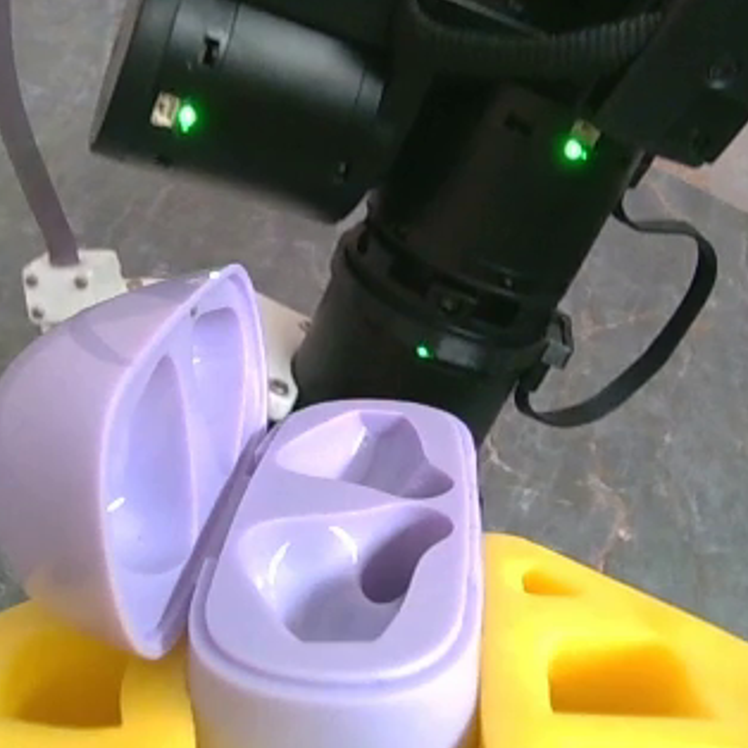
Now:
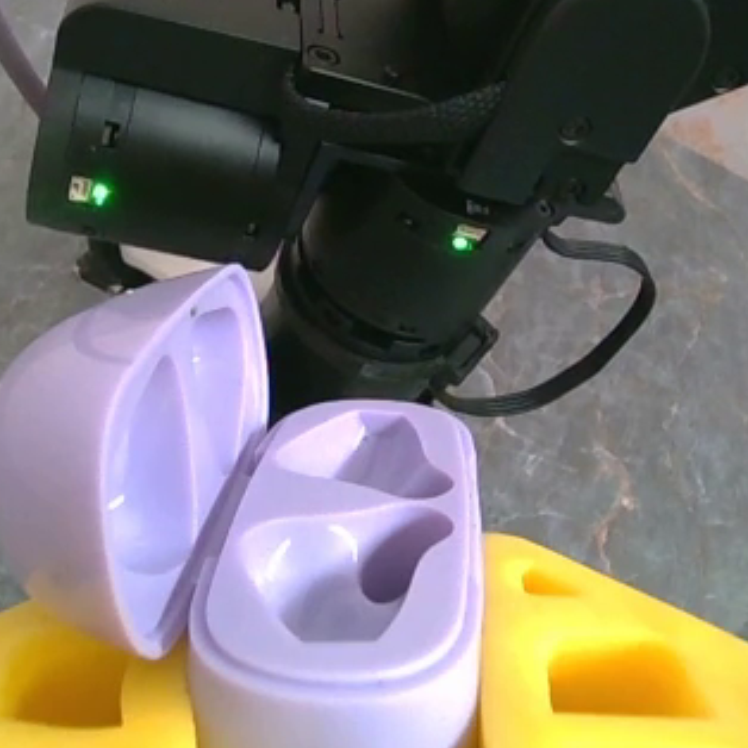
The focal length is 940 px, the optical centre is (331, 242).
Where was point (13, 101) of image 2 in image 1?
[4, 160]
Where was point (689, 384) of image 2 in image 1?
[682, 412]
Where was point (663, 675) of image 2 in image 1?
on the gripper
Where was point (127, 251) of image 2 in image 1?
hidden
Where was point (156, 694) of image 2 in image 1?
on the gripper
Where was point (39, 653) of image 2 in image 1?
on the gripper
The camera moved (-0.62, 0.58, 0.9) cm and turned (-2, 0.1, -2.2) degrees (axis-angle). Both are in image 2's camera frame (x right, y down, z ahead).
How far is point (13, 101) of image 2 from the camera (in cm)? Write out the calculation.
In image 1: (4, 160)
Lens distortion: small
Corrected for the turn = (4, 160) rotated by (2, -0.1, 2.2) degrees = (5, 114)
Shift in y = 114 - 101 = 13 px
Pixels from centre = 114 - 242 = -128 px
Depth = (focal length × move down - pixels from centre × move ahead) / shift = (940 × 0.58 - (-128) × 0.9) / 13 = (545.2 - (-115.2)) / 13 = 660.4 / 13 = 50.8 cm
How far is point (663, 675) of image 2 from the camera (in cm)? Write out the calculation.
In image 1: it moves with the camera, so can't triangulate
Depth by eye ≈ 6.8 cm
